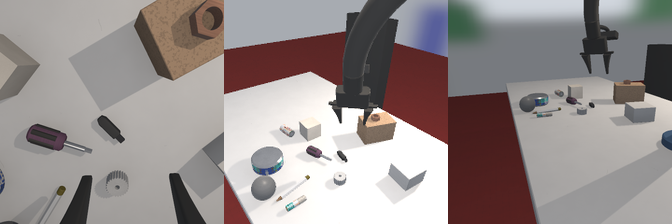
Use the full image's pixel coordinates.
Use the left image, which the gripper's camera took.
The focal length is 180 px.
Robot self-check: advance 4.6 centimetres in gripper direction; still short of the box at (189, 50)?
Yes.
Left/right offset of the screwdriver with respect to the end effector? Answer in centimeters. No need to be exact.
10 centimetres to the left.
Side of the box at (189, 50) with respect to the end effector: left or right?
Easy: right.
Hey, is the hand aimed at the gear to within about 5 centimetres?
No.
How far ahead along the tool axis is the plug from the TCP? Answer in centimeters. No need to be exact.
Around 10 centimetres forward.
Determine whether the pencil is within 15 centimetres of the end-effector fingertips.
No.
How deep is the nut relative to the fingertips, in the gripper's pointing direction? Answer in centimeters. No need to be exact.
Approximately 8 centimetres.
